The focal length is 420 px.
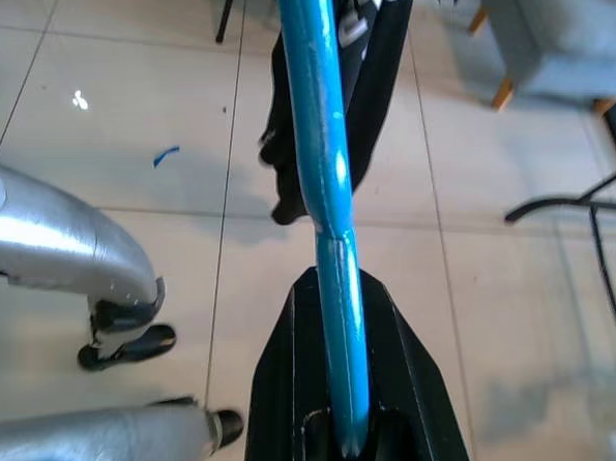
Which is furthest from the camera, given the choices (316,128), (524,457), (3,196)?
(524,457)

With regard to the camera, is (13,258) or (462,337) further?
(462,337)

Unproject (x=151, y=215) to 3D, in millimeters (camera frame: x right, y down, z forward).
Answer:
(-360, -35, 971)

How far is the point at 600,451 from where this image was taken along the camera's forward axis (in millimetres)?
890

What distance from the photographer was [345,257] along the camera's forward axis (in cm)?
6.6

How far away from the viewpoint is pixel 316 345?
74mm

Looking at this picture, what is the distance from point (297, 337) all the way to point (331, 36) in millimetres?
50

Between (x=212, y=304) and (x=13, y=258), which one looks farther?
(x=212, y=304)

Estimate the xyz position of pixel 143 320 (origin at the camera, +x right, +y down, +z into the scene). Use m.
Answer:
(-0.230, 0.126, 0.592)

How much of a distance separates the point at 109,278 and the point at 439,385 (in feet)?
1.456

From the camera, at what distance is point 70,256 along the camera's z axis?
39.0cm

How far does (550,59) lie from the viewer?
997mm

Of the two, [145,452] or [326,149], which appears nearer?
[326,149]

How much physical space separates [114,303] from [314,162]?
54.2 cm

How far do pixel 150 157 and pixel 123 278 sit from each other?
2.120 feet

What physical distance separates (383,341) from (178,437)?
0.434 metres

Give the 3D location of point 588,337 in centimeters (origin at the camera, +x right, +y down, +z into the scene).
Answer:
(65.6, 25.0, 99.1)

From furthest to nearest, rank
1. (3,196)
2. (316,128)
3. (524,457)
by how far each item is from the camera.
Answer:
(524,457)
(3,196)
(316,128)

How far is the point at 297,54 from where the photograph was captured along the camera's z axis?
2.45 inches

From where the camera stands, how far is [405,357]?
7.5 cm

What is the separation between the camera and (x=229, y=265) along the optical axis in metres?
0.951

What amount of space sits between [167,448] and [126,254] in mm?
199

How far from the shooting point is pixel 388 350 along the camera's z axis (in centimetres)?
7.5
